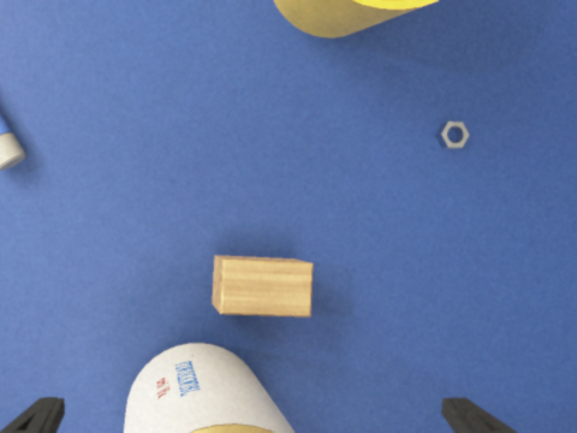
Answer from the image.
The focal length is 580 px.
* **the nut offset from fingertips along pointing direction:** 178 millimeters
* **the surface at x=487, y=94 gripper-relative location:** 134 millimeters to the right, 67 millimeters up, 188 millimeters forward
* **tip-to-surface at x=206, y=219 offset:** 12 millimeters to the left, 8 millimeters up, 158 millimeters forward
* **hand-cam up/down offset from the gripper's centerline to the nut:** 48 millimeters up
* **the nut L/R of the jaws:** right
